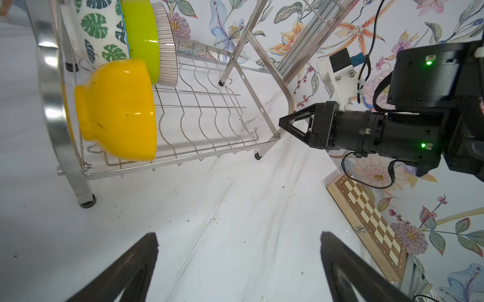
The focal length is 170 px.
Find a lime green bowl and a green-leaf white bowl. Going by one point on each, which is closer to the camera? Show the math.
Lime green bowl: pixel (138, 15), depth ≈ 21.8 cm
Green-leaf white bowl: pixel (93, 18), depth ≈ 19.4 cm
Compare the depths: 19.4 < 21.8
Closer: green-leaf white bowl
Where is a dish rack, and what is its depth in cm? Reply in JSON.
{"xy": [205, 127], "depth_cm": 37.5}
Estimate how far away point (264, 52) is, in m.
0.357
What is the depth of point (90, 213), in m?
0.210
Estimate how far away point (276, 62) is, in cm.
73.9
